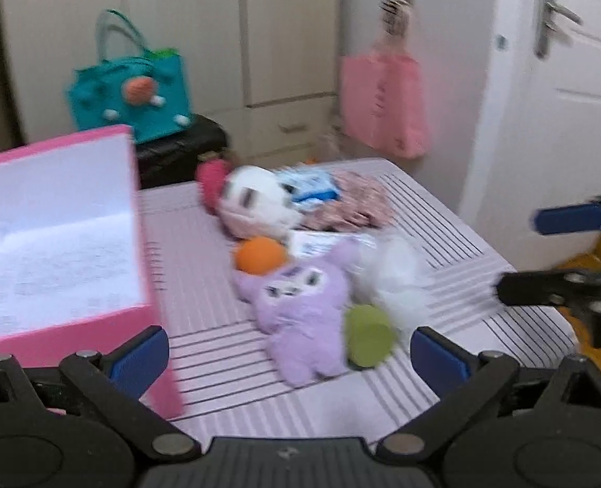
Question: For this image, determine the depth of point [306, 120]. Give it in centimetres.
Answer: 137.4 centimetres.

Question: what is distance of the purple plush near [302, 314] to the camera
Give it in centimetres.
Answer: 27.6 centimetres.

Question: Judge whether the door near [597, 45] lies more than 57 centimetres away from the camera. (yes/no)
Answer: Yes.

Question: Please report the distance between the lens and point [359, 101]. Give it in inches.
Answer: 44.1 inches.

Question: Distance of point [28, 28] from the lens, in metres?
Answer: 0.734 metres.

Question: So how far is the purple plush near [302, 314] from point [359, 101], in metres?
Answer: 0.984 metres.

